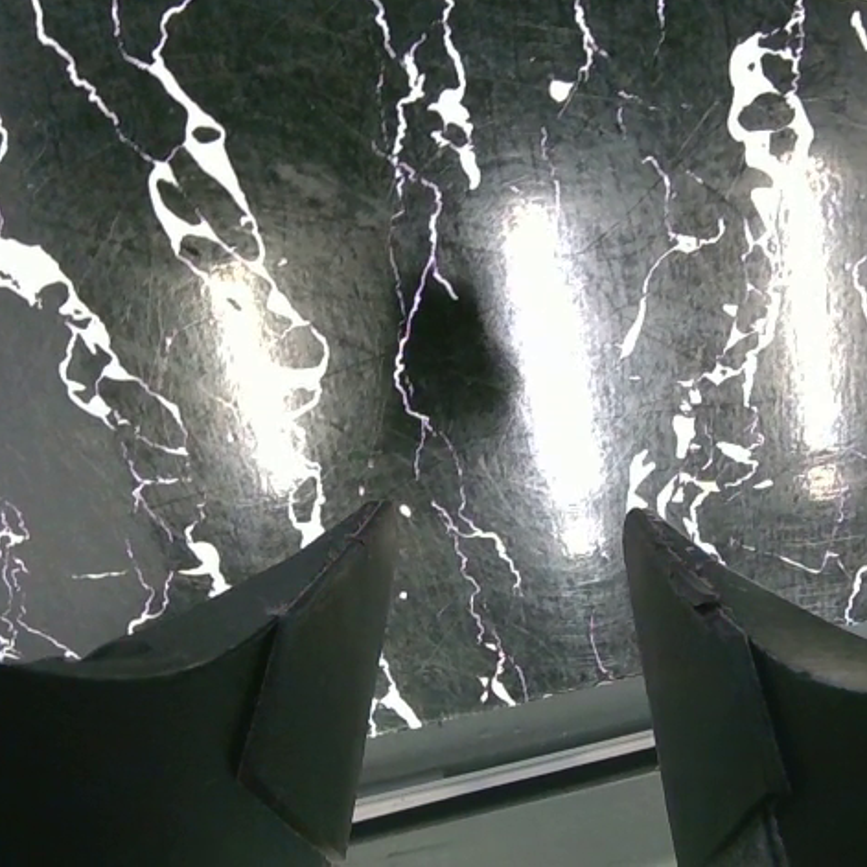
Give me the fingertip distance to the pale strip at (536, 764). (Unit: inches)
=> 6.4
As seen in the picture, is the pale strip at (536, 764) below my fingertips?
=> yes
